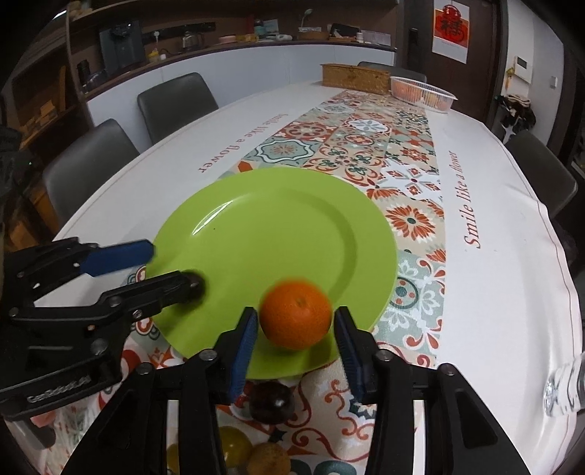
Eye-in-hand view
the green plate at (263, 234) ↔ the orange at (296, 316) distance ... 12.2 centimetres
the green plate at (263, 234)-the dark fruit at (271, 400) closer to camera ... the dark fruit
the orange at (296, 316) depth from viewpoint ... 10.3 centimetres
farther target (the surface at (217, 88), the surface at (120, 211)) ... the surface at (217, 88)
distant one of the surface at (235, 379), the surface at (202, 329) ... the surface at (202, 329)
